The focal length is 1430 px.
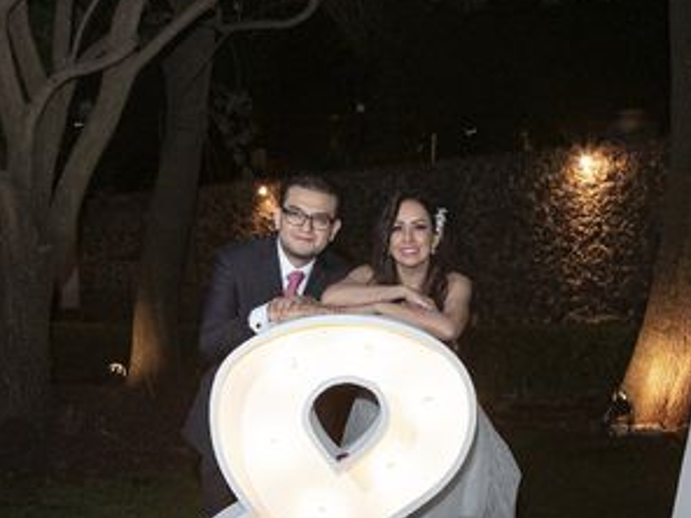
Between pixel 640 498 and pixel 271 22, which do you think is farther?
pixel 271 22

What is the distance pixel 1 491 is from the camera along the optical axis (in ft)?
35.2

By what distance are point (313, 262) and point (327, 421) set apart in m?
1.28

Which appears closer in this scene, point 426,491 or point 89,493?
point 426,491

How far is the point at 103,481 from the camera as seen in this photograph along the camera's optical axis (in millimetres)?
11105

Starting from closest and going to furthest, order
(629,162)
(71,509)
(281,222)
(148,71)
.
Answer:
(281,222), (71,509), (629,162), (148,71)

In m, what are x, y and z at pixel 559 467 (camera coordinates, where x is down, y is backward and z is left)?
(1.74, -11.84, -1.78)

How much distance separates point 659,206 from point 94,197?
53.2ft

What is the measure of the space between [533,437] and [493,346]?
3.30 meters

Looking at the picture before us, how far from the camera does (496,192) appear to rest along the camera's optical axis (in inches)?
802

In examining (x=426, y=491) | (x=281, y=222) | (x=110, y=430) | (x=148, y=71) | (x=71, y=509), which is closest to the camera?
(x=426, y=491)

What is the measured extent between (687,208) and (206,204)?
14.1 meters

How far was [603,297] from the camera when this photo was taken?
18.5 meters

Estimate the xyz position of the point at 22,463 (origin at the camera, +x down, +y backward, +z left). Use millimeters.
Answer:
(1661, -11549, 2634)

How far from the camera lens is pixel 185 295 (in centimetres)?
2593

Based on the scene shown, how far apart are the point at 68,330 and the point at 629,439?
1211 centimetres

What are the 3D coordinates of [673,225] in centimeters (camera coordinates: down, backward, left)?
(-32, -1391, -316)

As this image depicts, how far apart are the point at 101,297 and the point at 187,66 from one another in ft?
43.3

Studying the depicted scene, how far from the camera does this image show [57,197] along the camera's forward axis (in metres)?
12.3

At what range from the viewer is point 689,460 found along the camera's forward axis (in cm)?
501

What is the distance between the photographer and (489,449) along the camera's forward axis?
19.2ft

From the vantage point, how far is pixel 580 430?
1424 cm

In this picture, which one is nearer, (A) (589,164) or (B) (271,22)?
(B) (271,22)
